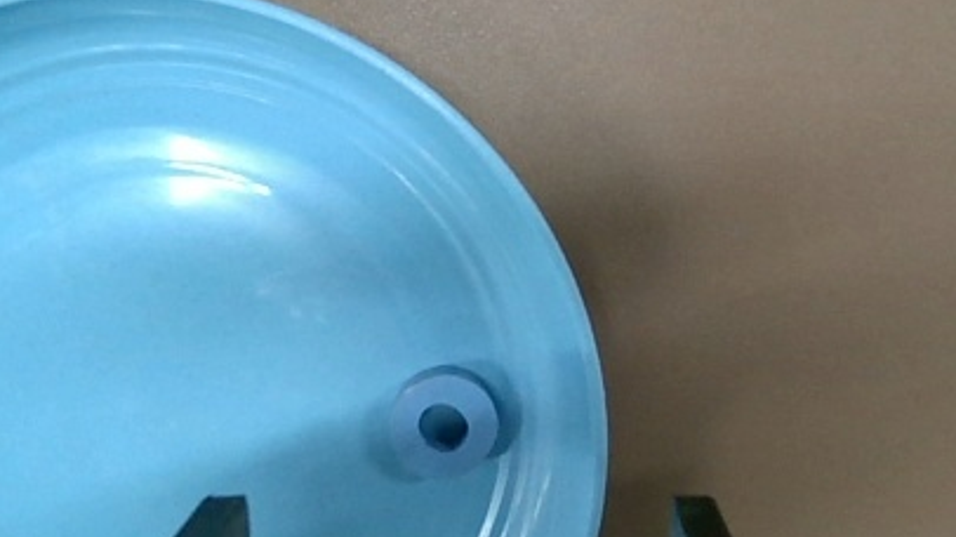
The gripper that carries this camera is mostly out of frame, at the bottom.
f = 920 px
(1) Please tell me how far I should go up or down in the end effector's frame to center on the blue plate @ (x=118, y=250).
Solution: Go 0.044 m up.
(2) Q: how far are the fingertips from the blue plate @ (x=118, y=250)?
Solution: Something like 0.099 m.
